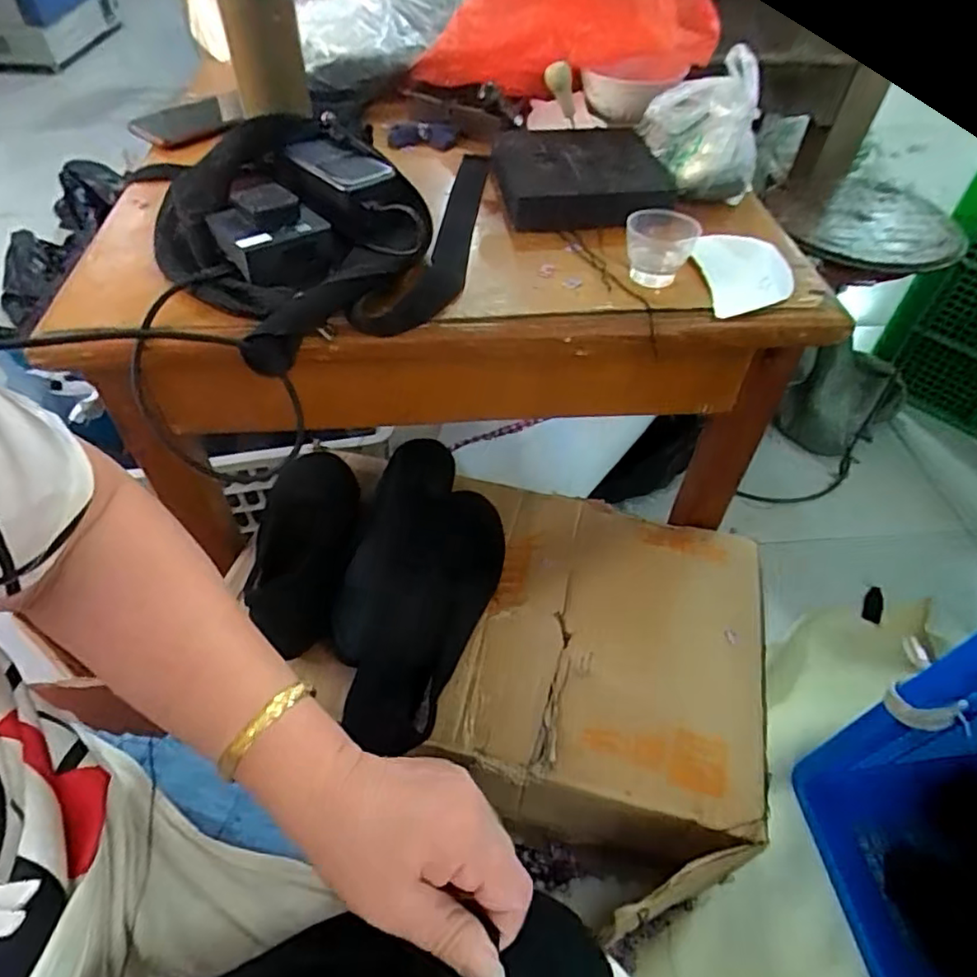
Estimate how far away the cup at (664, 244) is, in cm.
50.5
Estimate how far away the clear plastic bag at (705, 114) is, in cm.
56.7
